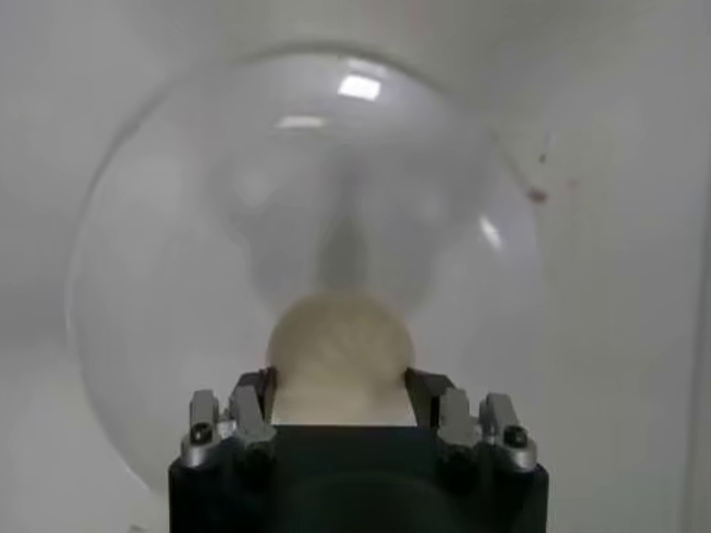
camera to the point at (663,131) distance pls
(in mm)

374 millimetres

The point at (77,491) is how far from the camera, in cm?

28.5 centimetres

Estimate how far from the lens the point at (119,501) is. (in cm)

29.1 centimetres

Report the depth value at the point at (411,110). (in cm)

32.3 centimetres

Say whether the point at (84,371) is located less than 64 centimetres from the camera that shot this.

yes

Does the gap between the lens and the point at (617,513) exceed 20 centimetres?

yes

